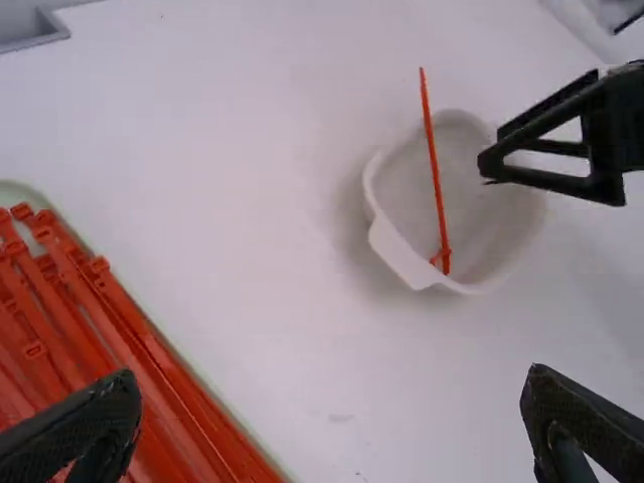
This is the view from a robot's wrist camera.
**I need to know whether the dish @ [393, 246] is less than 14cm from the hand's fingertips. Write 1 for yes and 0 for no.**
0

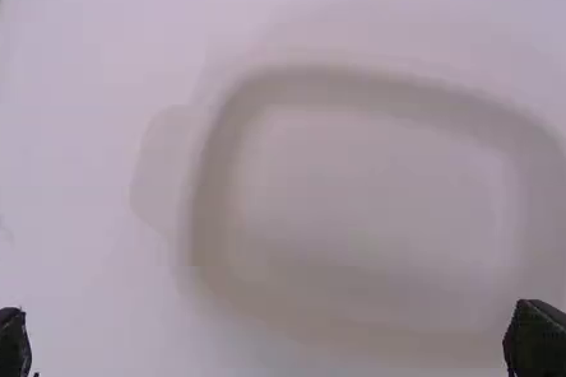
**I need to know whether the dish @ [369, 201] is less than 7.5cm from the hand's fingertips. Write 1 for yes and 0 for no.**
0

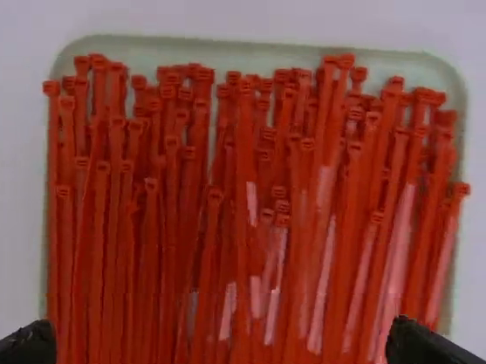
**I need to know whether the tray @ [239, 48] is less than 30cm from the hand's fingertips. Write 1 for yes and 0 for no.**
1

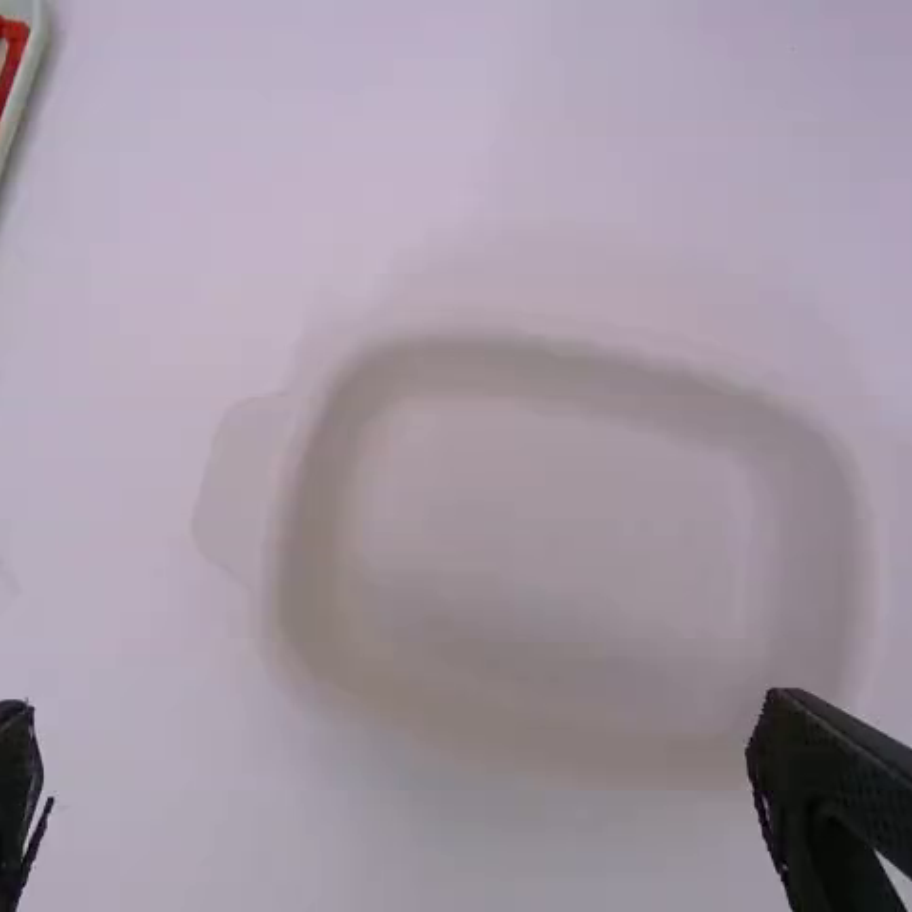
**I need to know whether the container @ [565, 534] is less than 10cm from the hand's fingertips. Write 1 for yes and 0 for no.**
0

